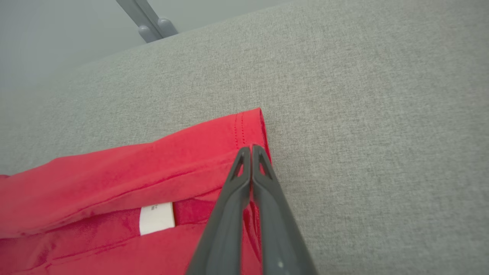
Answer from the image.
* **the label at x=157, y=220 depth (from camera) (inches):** 5.1
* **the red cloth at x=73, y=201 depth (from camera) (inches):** 5.6
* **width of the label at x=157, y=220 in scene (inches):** 0.7
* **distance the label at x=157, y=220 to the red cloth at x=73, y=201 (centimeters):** 7.4
